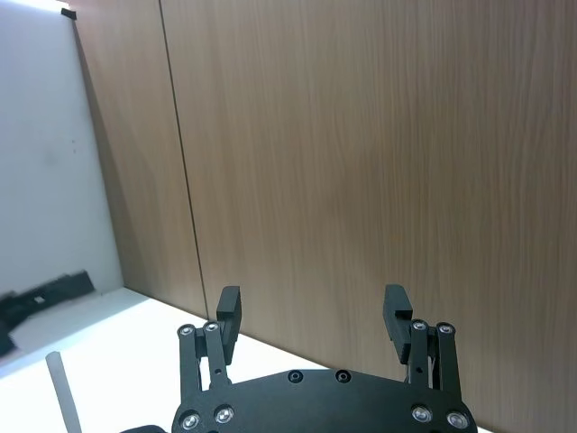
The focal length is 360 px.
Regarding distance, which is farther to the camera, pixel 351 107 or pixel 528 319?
pixel 351 107

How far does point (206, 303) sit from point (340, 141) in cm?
45.2

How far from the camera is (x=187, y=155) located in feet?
2.102

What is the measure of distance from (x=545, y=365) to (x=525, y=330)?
0.037m

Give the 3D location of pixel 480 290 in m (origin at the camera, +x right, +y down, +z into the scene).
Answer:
(0.199, 0.076, 0.366)

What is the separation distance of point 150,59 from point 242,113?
255 mm

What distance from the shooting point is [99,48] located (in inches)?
29.44

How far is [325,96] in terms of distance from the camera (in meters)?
0.432

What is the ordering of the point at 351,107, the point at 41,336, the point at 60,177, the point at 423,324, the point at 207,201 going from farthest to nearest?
the point at 60,177, the point at 41,336, the point at 207,201, the point at 351,107, the point at 423,324

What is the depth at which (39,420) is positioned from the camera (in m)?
0.483

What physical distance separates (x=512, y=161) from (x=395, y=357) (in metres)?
0.276

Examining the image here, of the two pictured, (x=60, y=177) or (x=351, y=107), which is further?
(x=60, y=177)

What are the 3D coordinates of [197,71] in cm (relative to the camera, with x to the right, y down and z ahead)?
(-14.9, -23.5, 57.2)

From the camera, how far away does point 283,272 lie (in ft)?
1.807

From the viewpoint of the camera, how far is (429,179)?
0.374m

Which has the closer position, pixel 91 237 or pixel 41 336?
pixel 41 336

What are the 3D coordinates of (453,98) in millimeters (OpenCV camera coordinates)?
(159, -114, 341)

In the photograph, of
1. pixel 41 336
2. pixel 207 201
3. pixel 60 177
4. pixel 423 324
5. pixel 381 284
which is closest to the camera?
pixel 423 324

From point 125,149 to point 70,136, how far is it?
0.152 metres

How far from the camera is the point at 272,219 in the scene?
539mm

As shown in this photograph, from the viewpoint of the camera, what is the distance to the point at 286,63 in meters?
0.458

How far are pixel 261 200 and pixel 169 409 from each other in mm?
320

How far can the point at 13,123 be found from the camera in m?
0.720
